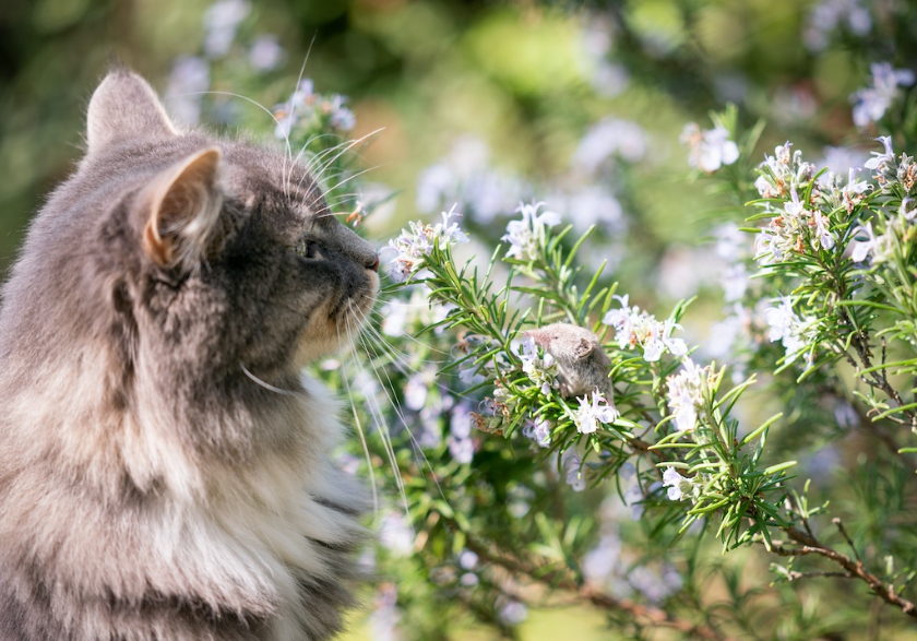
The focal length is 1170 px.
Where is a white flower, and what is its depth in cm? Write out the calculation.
Location: (643, 331)
Edge pixels: (607, 312), (686, 353)
Size in the image = √((686 − 607)² + (353 − 312)²) = 89 px
Physical size ≈ 3.3 cm
Depth = focal length × physical size / size in the image = 1170 × 3.3 / 89 = 43.4 cm
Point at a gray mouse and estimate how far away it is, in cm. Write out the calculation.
Location: (575, 359)
Edge pixels: (545, 325), (612, 403)
Size in the image = √((612 − 545)² + (403 − 325)²) = 103 px
Physical size ≈ 3.9 cm
Depth = focal length × physical size / size in the image = 1170 × 3.9 / 103 = 44.3 cm
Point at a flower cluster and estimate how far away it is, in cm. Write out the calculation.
Location: (797, 206)
Edge pixels: (794, 251), (799, 152)
Size in the image = √((799 − 794)² + (251 − 152)²) = 99 px
Physical size ≈ 3.6 cm
Depth = focal length × physical size / size in the image = 1170 × 3.6 / 99 = 42.5 cm
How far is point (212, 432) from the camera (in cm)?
45.1
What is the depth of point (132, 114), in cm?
56.2
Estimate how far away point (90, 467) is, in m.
0.454
